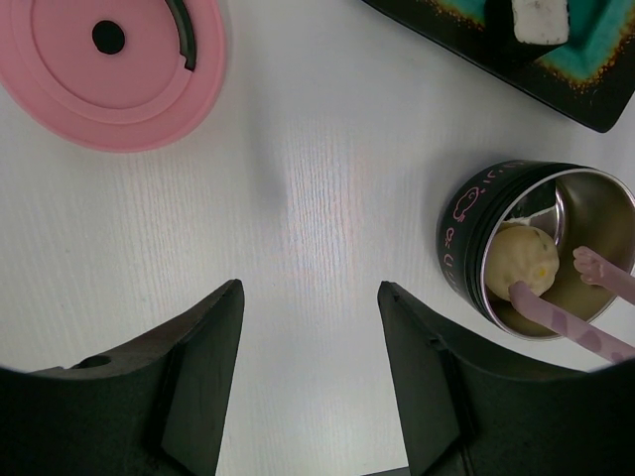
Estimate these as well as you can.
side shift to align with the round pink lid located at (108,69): left 0.115 meters
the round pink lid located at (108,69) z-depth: 0.212 meters
